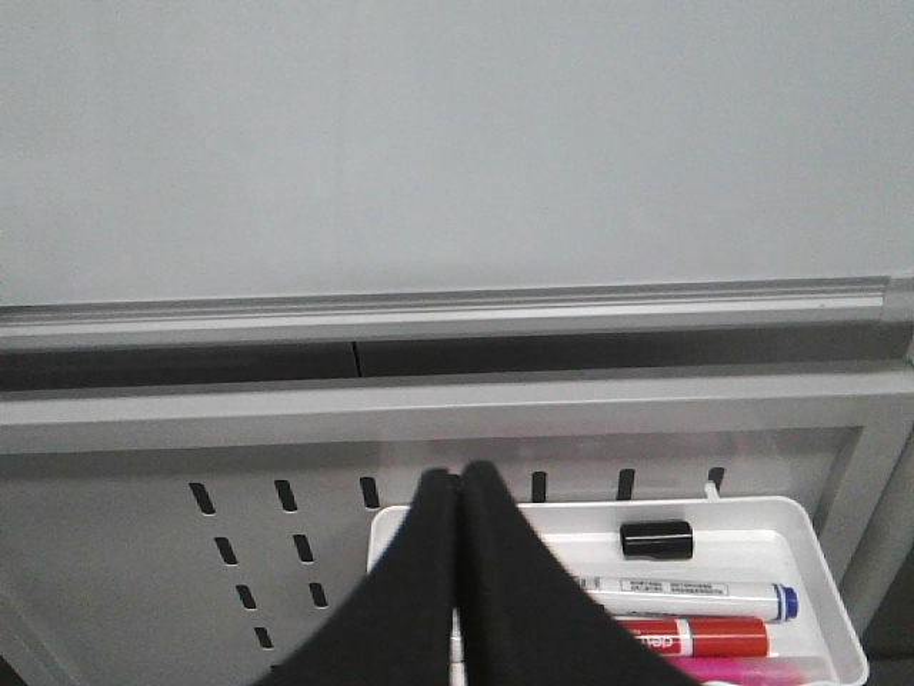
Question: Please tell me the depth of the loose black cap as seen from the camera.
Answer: 12.9 inches

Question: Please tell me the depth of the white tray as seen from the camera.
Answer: 12.4 inches

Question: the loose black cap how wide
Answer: 0.7 inches

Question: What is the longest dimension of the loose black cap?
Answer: 1.3 inches

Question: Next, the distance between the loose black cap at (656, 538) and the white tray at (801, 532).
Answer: 2.5 inches

